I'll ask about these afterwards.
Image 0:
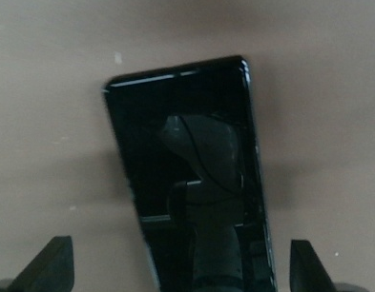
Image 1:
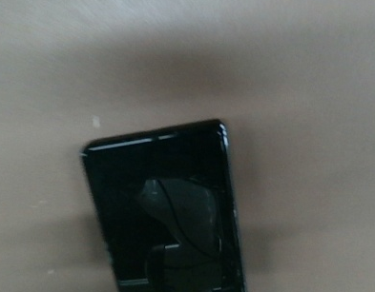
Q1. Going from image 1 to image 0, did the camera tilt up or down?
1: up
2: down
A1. 2

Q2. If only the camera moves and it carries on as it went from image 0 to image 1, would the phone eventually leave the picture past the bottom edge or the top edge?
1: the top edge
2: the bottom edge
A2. 2

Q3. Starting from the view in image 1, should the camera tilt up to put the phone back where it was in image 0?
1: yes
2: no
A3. 2

